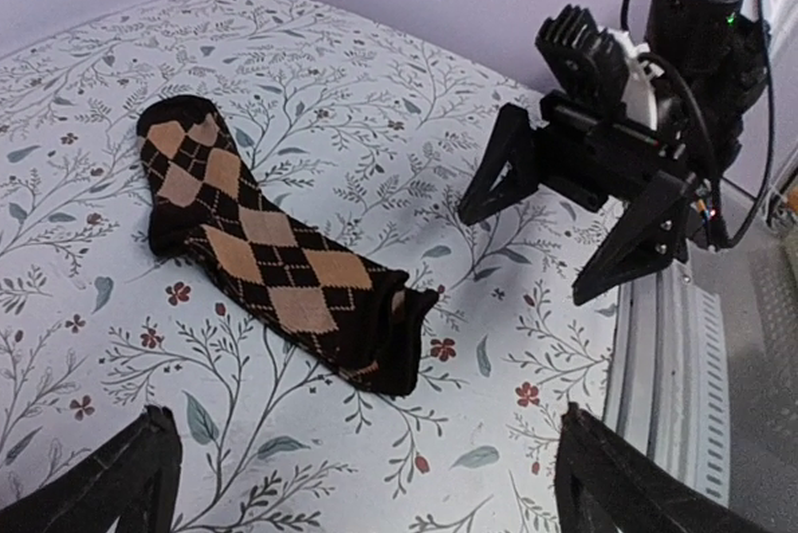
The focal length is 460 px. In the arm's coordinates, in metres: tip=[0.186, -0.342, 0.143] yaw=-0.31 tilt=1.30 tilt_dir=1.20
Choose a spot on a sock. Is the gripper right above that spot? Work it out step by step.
Sock: pixel (344, 306)
Spot straight below the gripper: (305, 527)
Error right in the image ~ 0.014 m
Error up in the image ~ 0.128 m
Image right, in the arm's axes = (cos(yaw), sin(yaw)) = (cos(-0.31), sin(-0.31)) = (0.952, -0.305)
Image up, in the arm's axes = (-sin(yaw), cos(yaw)) = (0.305, 0.952)
Move = error right * image right + error up * image up = 0.014 * (0.952, -0.305) + 0.128 * (0.305, 0.952) = (0.052, 0.118) m
Target = tip + move = (0.186, -0.342) + (0.052, 0.118) = (0.238, -0.224) m
Length of the move = sqrt(0.052**2 + 0.118**2) = 0.129 m
Lined up (within 0.02 m)? 0.129 >= 0.02, so no
